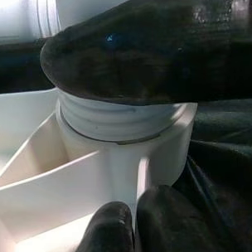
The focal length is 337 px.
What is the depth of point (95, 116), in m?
0.117
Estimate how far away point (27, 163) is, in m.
0.137
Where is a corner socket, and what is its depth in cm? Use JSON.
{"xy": [123, 138], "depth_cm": 12.2}
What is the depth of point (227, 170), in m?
0.131
